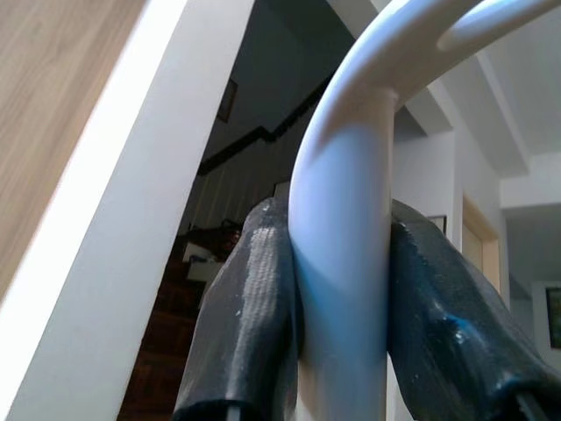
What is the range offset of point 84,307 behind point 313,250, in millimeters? 467 mm
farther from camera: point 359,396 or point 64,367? point 64,367
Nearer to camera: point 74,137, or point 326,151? point 326,151
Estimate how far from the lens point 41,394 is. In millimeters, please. 497 mm
